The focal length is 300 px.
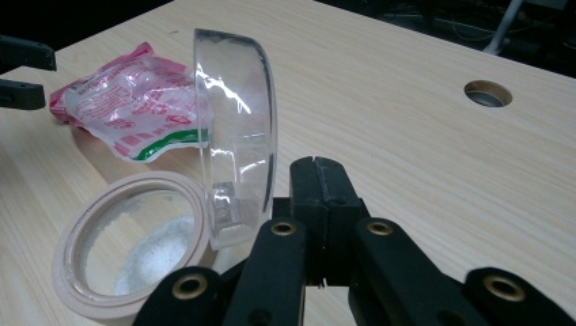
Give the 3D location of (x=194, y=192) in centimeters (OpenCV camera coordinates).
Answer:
(-5.1, 1.6, 16.2)

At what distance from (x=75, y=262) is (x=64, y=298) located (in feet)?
0.058

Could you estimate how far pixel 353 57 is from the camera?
1.303ft

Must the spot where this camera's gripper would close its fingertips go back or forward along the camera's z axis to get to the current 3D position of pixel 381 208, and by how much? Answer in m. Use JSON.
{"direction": "forward", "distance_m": 0.139}

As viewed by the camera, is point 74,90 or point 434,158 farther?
point 74,90

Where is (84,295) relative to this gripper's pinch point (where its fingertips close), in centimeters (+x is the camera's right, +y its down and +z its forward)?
(-10.0, 5.3, 2.0)

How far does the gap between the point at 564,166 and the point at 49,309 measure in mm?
443

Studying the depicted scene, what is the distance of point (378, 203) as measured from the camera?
255 mm

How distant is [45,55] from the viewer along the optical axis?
0.238 metres

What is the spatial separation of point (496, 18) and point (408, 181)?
1.855 meters

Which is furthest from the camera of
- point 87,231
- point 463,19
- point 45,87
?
point 463,19

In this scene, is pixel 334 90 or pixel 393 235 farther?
pixel 334 90

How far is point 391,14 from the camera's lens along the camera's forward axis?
5.519ft

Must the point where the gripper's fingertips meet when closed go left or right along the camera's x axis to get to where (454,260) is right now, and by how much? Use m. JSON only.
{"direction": "right", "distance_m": 0.116}

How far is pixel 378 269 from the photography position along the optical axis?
0.060 meters

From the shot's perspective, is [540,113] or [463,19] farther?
[463,19]

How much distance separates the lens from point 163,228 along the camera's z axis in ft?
0.669

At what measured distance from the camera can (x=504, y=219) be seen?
238 mm

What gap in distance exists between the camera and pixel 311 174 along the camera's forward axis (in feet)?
0.348

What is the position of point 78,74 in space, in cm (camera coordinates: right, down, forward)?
(-30.0, -12.7, 41.9)

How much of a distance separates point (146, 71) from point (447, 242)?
1.163 feet

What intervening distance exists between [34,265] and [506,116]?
464mm

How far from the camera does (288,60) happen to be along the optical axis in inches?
15.90

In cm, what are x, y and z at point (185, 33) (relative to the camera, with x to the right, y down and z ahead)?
(-16.4, -20.8, 47.3)

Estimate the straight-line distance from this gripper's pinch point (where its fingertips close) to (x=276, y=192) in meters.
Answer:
0.158

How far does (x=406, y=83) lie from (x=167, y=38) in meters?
0.366

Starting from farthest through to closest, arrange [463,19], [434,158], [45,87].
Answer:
[463,19] > [45,87] > [434,158]
